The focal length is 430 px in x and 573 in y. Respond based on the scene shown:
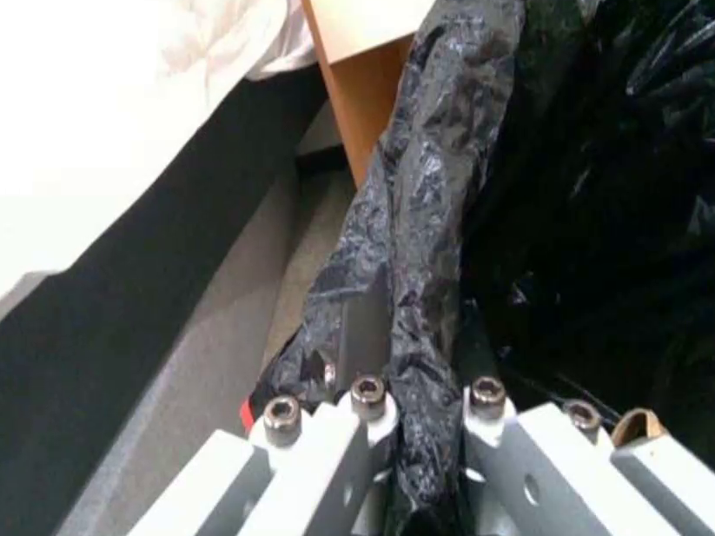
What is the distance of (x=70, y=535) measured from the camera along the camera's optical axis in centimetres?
31.9

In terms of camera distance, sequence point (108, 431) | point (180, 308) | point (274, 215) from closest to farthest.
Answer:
point (108, 431), point (180, 308), point (274, 215)

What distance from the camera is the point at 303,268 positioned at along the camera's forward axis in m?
0.817

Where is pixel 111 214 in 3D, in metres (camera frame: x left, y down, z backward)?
(0.181, -0.029, -0.315)

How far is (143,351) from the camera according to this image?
1.295 ft

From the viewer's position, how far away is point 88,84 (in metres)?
0.311

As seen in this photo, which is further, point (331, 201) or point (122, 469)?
point (331, 201)

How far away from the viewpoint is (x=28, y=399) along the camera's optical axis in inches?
11.69

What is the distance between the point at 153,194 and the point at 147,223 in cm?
2.3

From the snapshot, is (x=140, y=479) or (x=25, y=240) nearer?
(x=25, y=240)

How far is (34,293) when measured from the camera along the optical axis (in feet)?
0.985

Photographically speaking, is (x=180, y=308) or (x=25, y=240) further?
(x=180, y=308)

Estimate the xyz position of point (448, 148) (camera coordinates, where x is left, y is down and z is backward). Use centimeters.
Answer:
(-2.7, -2.7, -12.6)

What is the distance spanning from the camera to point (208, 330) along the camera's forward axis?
49.6 cm

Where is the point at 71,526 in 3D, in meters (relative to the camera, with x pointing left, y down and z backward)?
(0.221, 0.150, -0.323)

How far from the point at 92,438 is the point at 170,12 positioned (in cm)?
27.7

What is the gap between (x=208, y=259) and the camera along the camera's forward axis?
1.616 ft

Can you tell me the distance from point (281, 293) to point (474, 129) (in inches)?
26.58

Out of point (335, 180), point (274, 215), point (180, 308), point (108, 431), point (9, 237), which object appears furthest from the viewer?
point (335, 180)

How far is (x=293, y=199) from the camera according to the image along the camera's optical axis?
0.945m

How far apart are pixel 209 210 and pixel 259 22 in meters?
0.164

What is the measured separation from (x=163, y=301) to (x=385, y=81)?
18.12 inches

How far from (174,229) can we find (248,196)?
15.2 cm
